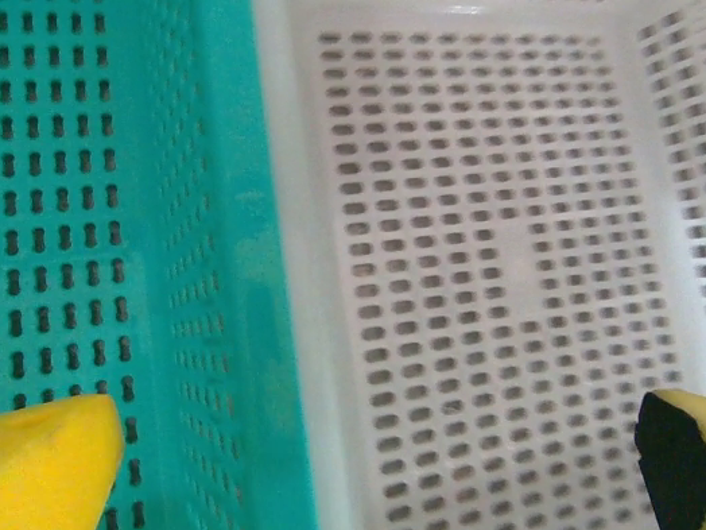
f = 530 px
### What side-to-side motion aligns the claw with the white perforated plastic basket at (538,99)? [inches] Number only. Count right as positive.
3

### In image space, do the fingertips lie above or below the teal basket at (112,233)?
below

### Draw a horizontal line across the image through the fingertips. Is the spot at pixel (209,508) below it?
yes

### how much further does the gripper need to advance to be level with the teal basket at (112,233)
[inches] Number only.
5

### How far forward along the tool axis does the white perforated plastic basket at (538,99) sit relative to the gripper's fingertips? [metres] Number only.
0.22

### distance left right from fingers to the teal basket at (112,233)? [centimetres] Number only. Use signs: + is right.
-10

